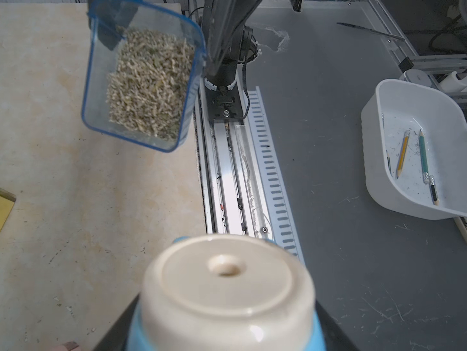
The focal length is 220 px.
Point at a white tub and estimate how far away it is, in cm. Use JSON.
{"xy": [414, 107], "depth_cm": 44.6}
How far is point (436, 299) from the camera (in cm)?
32.4
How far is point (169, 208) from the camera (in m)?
0.349
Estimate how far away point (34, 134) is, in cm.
38.1
